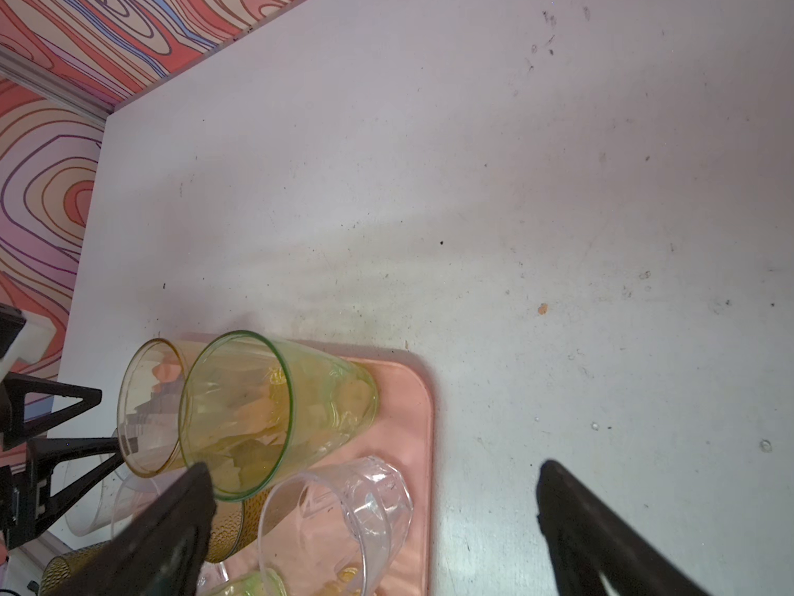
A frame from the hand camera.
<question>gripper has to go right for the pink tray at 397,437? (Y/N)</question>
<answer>Y</answer>
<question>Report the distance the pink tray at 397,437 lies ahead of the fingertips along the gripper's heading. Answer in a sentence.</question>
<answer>The pink tray at 397,437 lies ahead of the gripper tips, along the gripper axis, by 14 cm.</answer>
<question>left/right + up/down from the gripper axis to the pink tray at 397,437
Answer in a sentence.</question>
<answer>The alignment correction needed for the pink tray at 397,437 in the gripper frame is 3 cm to the right and 15 cm down.</answer>
